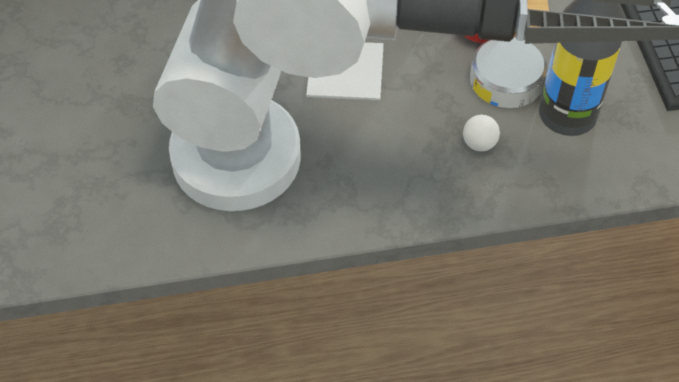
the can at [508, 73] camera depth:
116.8 centimeters.
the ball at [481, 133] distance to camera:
111.9 centimeters.
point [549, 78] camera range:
112.3 centimeters.
